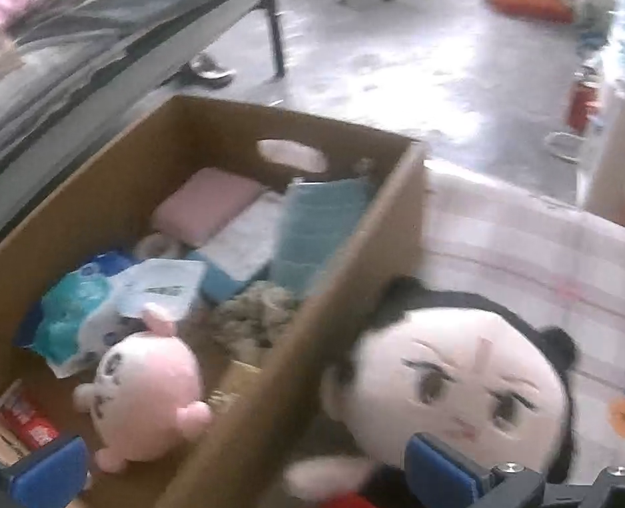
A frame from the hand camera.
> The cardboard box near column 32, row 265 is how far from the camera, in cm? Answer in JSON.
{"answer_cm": 40.6}
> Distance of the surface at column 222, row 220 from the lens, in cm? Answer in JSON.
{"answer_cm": 49.0}
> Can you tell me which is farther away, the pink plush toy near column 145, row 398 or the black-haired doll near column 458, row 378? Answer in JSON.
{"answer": "pink plush toy"}
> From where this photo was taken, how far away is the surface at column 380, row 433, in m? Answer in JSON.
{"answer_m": 0.264}
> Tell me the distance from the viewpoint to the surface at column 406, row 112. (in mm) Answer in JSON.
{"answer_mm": 1382}
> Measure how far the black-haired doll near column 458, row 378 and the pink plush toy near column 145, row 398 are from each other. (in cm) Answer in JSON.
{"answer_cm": 20.1}
